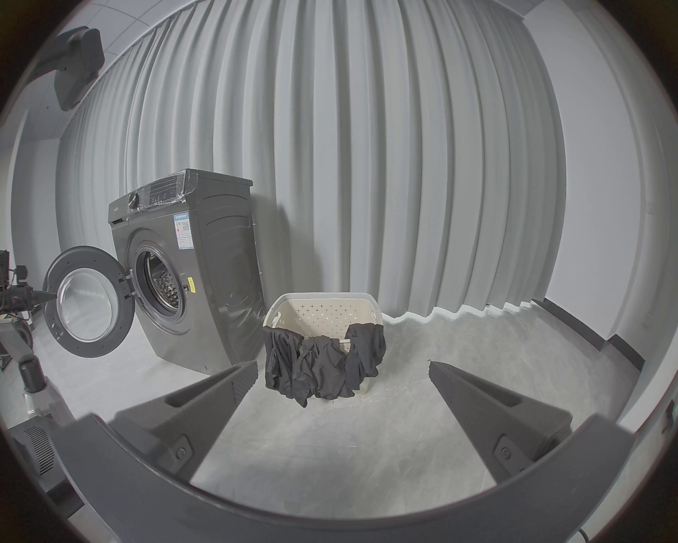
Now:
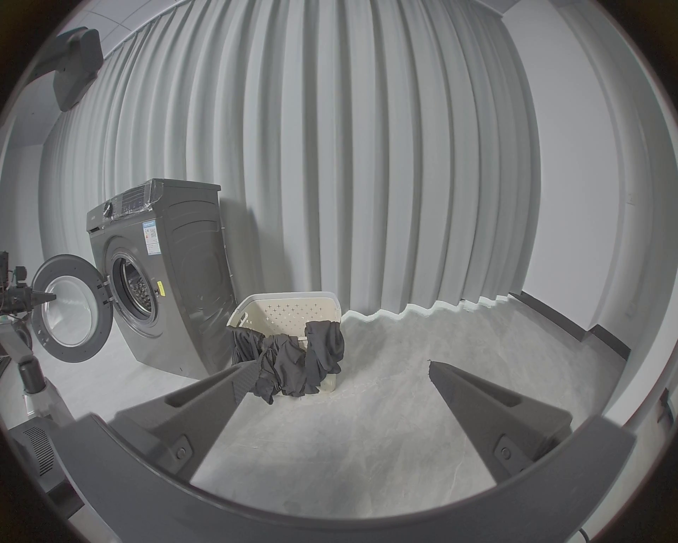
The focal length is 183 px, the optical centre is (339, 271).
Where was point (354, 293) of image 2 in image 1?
[382, 295]
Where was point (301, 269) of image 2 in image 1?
[331, 268]
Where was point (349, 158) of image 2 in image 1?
[383, 158]
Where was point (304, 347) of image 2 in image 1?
[345, 350]
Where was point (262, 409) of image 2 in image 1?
[292, 411]
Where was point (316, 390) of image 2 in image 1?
[351, 394]
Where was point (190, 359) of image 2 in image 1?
[216, 358]
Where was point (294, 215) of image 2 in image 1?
[326, 214]
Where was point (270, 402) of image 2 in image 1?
[304, 405]
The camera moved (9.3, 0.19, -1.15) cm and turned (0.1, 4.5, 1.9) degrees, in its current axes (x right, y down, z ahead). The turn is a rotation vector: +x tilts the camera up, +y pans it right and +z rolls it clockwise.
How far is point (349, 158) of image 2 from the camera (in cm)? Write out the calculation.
Same point in image 1: (383, 158)
Lens distortion: too large to triangulate
Estimated depth ≈ 88.8 cm
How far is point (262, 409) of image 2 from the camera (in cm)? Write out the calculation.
Same point in image 1: (292, 411)
Lens distortion: too large to triangulate
Estimated depth ≈ 57.5 cm
